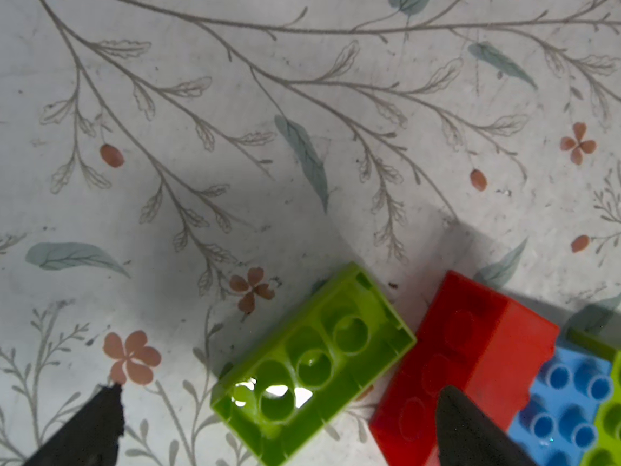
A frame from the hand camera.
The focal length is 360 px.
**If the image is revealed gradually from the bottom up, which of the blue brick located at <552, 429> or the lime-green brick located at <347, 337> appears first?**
the blue brick

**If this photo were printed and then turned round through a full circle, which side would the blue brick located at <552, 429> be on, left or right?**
right

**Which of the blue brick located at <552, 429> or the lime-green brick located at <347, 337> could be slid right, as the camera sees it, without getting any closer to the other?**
the blue brick

